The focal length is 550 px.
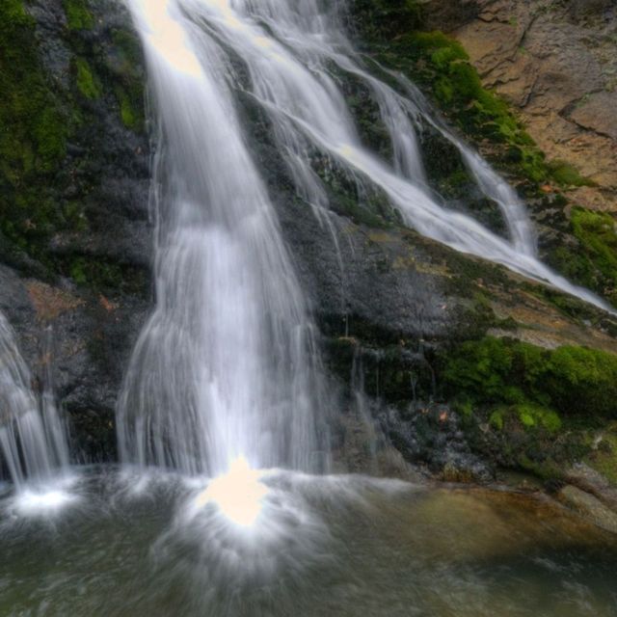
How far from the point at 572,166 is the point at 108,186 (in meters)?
8.66

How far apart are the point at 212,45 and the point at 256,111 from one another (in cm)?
215

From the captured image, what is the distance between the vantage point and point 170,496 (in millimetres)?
5188

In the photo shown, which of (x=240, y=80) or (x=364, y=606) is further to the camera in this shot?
(x=240, y=80)

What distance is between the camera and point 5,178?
5.93 meters

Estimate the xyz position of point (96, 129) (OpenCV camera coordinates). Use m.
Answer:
(-2.48, -2.10, 6.42)

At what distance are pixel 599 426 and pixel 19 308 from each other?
601 centimetres

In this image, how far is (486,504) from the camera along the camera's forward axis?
5047 millimetres

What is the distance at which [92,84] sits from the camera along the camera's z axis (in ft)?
21.4

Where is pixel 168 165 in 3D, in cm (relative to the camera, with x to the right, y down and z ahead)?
(-174, -178, 679)

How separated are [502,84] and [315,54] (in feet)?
13.7

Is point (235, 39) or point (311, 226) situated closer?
point (311, 226)

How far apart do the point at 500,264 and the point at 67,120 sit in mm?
5594

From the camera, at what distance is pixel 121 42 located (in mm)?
7047

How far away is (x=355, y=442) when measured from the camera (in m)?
5.82

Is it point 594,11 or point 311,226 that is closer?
point 311,226

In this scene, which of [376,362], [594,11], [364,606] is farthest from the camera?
[594,11]

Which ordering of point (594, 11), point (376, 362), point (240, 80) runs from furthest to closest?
point (594, 11) > point (240, 80) > point (376, 362)

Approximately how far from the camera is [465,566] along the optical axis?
4211mm

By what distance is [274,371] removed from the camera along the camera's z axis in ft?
20.1

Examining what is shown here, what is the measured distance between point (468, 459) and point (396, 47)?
34.6 feet

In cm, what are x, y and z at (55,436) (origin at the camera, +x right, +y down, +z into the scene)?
(-252, 127, 546)

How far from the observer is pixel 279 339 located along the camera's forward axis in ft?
20.3
